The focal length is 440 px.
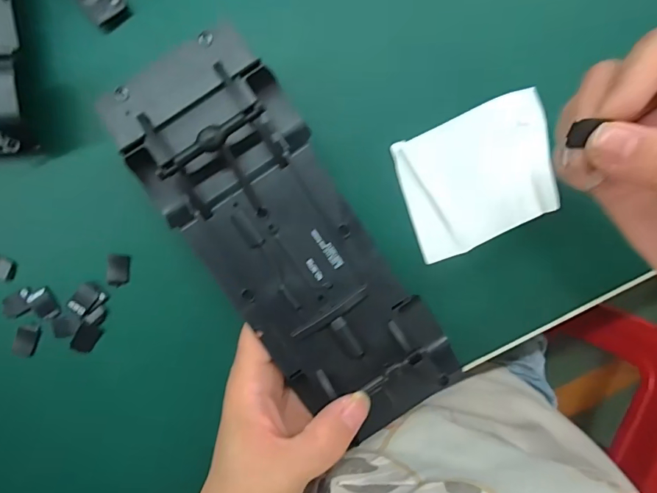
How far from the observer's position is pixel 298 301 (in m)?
0.197

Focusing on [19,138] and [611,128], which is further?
[19,138]

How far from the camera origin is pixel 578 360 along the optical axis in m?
1.016

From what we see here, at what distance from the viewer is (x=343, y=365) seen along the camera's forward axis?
0.657 feet

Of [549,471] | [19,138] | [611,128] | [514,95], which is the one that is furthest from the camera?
[514,95]

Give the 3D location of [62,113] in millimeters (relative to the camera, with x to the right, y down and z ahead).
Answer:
(-138, -69, 226)

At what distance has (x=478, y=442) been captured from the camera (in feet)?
0.700

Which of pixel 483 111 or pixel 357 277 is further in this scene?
pixel 483 111

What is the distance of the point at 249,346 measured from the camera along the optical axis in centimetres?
20.0

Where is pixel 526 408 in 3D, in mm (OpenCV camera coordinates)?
(144, 118, 318)

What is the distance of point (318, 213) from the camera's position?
19.6 centimetres

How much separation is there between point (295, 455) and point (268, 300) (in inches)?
2.60

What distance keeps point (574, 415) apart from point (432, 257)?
100.5 cm

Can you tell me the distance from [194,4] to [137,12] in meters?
0.029

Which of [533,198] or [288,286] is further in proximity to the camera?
[533,198]

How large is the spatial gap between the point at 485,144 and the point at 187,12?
6.84 inches

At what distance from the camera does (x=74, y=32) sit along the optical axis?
0.725 ft

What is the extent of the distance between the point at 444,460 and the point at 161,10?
268 mm

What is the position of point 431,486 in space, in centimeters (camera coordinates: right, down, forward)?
(4.6, 10.8, 19.7)

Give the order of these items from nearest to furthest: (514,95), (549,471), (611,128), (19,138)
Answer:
(611,128), (549,471), (19,138), (514,95)

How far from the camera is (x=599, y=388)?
99.5 centimetres

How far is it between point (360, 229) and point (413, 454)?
0.399 ft

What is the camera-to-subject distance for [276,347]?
19.9cm
